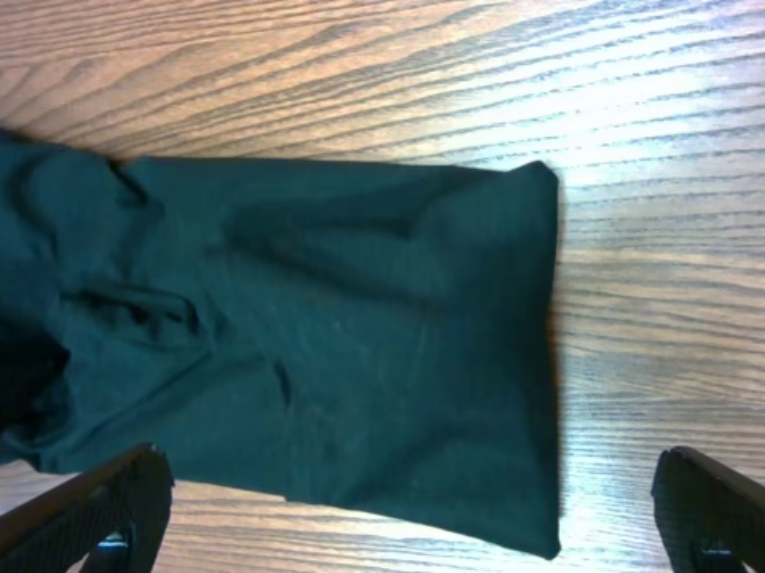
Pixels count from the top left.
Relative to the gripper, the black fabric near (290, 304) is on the left.
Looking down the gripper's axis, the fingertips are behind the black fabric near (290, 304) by 191 millimeters.
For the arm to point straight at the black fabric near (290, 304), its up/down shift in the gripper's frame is 62 millimeters down.
